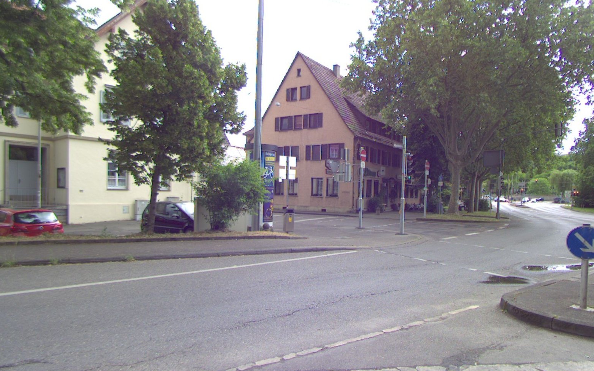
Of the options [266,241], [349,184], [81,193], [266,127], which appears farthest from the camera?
[266,127]

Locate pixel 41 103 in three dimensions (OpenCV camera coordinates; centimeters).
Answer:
(-852, -263, 1301)

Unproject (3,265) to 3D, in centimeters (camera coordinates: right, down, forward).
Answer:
(-544, 144, 717)

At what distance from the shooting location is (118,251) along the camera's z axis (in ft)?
27.5

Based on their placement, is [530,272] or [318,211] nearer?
[530,272]

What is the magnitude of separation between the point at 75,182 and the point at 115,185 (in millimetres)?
2171

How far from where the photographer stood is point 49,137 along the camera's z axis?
73.6 feet

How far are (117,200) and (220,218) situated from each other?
13.8 metres

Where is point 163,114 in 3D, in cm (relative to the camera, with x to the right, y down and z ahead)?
(-410, -210, 1184)

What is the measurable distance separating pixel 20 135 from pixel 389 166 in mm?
30677

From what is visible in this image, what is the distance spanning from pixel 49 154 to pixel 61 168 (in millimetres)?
2127

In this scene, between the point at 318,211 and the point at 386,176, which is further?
the point at 386,176

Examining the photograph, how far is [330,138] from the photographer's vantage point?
1321 inches

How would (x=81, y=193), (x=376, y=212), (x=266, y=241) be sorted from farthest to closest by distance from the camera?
(x=376, y=212)
(x=81, y=193)
(x=266, y=241)

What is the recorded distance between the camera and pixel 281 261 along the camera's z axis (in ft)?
28.0

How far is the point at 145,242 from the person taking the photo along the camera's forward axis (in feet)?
31.4

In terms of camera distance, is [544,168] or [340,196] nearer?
[340,196]

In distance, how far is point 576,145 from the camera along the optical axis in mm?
73622

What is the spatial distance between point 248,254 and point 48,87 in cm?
934

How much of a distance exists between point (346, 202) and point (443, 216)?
9.11 metres

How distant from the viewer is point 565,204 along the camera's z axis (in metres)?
72.9

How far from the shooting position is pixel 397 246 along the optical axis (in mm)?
11140

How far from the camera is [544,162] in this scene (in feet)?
166
